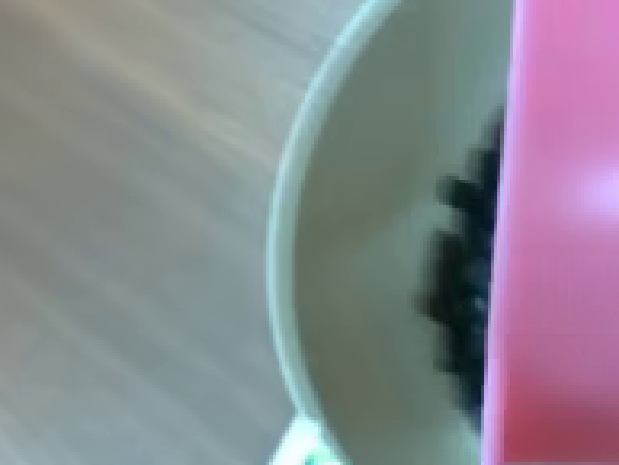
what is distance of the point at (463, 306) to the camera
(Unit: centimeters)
27.9 cm.
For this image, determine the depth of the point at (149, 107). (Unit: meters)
0.434 m.
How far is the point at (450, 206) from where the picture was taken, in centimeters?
28.9 cm.
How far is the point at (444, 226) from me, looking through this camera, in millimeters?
288 mm.
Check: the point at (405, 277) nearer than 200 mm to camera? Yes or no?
No.
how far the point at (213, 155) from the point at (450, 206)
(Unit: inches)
5.7 in.
